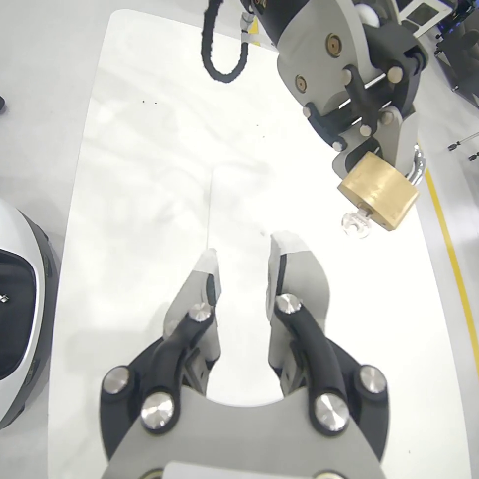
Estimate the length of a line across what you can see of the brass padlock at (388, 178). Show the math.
Real size: about 4.5 cm
Opposite edges: (361, 158), (416, 200)
Size in the image = sqrt((416 - 361)^2 + (200 - 158)^2) = 69 px
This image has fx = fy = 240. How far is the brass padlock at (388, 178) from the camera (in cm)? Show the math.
Distance from the camera = focal length * real size / size in the image = 240 * 4.5 / 69 = 15.7 cm
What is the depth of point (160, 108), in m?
0.34
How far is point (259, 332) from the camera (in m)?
0.29
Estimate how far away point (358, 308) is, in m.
0.35
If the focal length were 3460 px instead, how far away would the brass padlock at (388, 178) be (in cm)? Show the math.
Distance from the camera = focal length * real size / size in the image = 3460 * 4.5 / 69 = 225.7 cm
